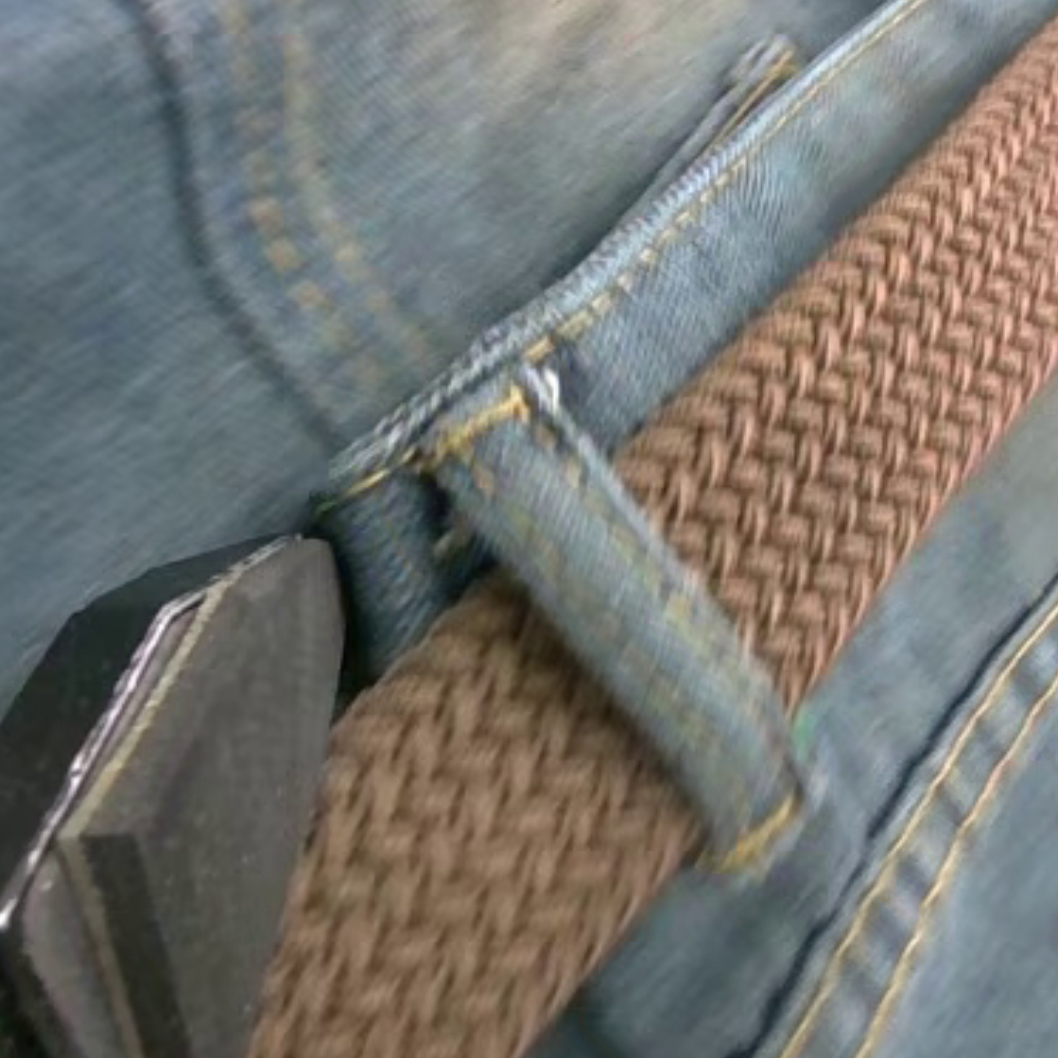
Question: So how long's the stitched denim strip at x=529, y=483? Roughly is fine.
Answer: Tip to tip, the stitched denim strip at x=529, y=483 measures about 5 cm.

